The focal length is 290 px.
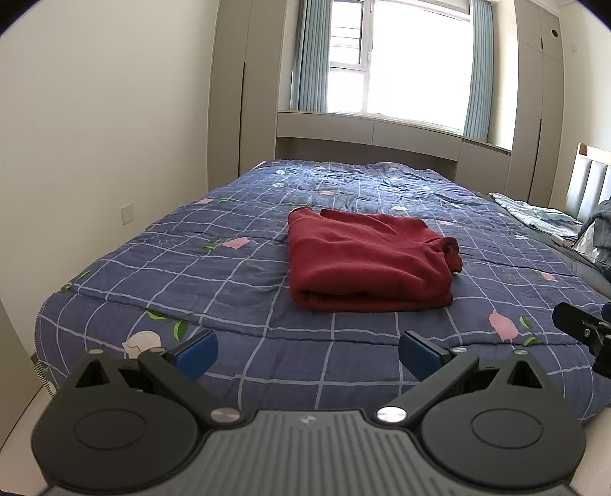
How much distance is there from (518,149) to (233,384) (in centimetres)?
246.1

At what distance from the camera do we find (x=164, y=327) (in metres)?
0.26

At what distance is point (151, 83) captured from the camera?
1.14m

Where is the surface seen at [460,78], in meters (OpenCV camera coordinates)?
(1.413, -1.746, 1.944)

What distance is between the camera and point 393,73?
2.07 m

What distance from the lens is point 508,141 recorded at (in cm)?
171.2

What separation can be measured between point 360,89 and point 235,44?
1.18m

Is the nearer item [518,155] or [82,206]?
[82,206]

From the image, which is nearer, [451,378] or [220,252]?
[451,378]

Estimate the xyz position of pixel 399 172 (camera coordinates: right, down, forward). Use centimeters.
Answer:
(44.4, -45.6, 129.4)

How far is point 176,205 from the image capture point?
169.4cm

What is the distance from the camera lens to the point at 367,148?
1.99 metres

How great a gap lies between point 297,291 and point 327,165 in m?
1.23

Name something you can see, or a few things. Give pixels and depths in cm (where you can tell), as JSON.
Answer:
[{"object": "dark red garment", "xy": [367, 259]}, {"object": "blue checked quilt", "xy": [229, 274], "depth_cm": 35.5}, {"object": "headboard", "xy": [588, 183]}, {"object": "wall", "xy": [96, 152], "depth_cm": 92.3}]

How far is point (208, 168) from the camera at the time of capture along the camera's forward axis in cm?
204.1

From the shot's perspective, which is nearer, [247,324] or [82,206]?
[247,324]

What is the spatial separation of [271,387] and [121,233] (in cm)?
136.5

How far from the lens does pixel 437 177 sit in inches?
52.70
